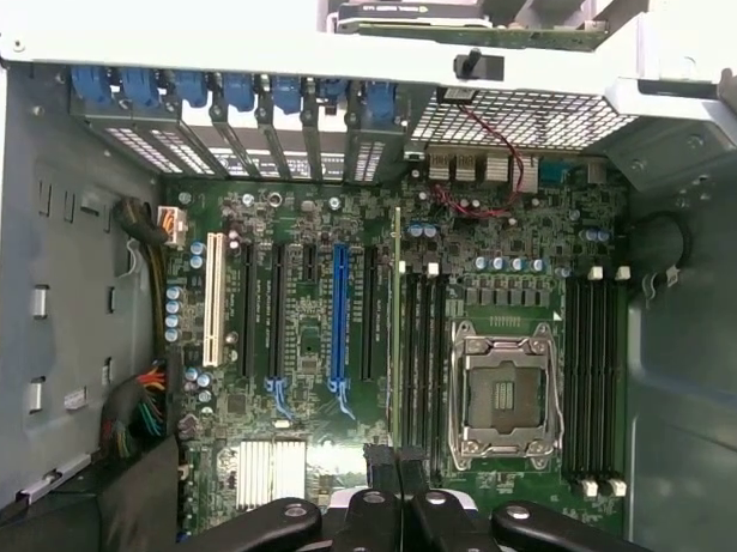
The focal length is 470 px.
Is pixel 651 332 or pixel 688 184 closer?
pixel 688 184

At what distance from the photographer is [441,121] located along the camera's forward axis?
0.26 metres

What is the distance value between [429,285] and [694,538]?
21.6 cm

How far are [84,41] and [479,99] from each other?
16.6 centimetres

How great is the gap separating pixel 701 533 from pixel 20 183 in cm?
38.3

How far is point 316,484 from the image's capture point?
1.040 ft

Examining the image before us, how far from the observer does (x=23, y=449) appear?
18.5cm

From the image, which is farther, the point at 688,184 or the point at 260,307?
the point at 260,307

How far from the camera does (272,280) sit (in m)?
0.31

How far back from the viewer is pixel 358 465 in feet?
1.05

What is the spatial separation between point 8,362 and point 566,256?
32.4 cm

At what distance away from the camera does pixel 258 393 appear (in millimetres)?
317

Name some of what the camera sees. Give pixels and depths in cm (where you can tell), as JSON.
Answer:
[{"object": "ram", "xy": [397, 316]}, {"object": "CPU socket", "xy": [503, 393], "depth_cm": 32.6}]

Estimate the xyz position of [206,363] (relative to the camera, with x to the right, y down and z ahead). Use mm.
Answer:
(-103, 56, 301)

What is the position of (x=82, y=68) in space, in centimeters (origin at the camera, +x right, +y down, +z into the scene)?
(-11.7, -8.5, 19.4)

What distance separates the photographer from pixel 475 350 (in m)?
0.33

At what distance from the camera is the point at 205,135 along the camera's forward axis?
0.776ft

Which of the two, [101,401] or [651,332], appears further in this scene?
[651,332]
